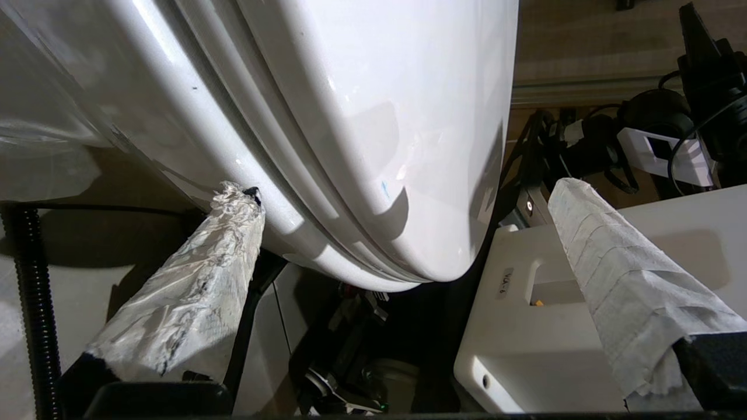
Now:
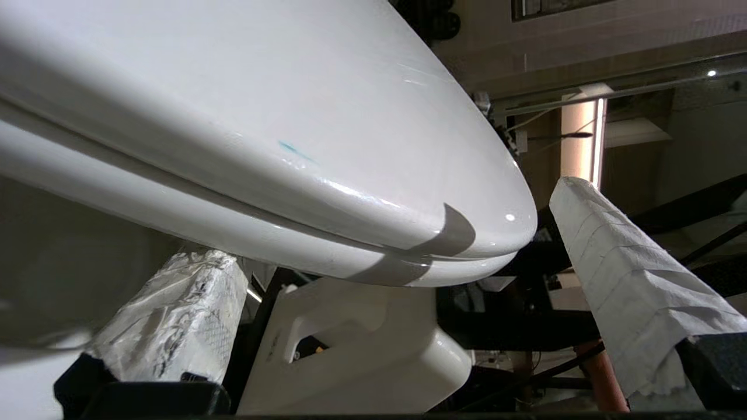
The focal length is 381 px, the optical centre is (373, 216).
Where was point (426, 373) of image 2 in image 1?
out of view
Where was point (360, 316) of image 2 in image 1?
hidden
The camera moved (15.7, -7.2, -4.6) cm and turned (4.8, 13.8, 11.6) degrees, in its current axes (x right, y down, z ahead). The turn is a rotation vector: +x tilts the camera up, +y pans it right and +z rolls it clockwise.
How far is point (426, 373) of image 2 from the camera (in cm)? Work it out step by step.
Match in image 1: out of view, so can't triangulate
Depth ≈ 30.5 cm
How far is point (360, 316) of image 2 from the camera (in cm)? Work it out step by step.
Match in image 1: hidden, so can't triangulate
Depth ≈ 41.6 cm
